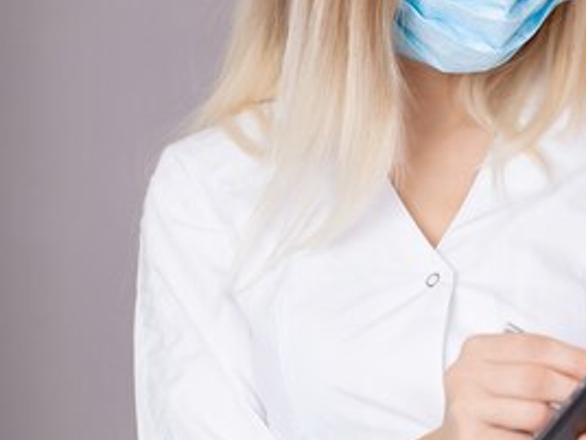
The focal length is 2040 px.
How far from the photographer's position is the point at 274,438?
1.81 m

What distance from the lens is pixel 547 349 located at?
1491 millimetres

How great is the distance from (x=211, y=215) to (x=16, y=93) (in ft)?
3.25

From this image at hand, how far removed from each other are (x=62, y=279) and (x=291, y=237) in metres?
1.06

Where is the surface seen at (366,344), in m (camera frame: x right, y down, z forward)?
(0.06, 0.11, 1.77)

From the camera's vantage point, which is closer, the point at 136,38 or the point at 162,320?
the point at 162,320

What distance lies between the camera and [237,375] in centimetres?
182

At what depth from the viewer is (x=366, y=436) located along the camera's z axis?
1.76 m

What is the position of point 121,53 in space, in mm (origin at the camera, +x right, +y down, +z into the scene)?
(-236, -228, 2800)

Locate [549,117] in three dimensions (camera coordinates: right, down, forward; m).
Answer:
(0.23, -0.09, 1.80)

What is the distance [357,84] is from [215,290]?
0.76ft

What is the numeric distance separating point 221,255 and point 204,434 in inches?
6.3

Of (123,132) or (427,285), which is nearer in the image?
(427,285)

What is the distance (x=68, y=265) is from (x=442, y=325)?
1.14m

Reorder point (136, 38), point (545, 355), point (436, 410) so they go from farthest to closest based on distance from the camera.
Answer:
point (136, 38) → point (436, 410) → point (545, 355)

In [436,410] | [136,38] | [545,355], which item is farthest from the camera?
[136,38]

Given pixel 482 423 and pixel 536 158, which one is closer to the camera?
pixel 482 423

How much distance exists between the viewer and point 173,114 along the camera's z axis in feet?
9.27

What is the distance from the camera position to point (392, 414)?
69.2 inches

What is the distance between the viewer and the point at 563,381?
1.49m

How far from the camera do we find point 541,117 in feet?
5.93

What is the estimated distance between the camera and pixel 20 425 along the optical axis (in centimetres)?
282

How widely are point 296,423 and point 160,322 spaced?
158 millimetres
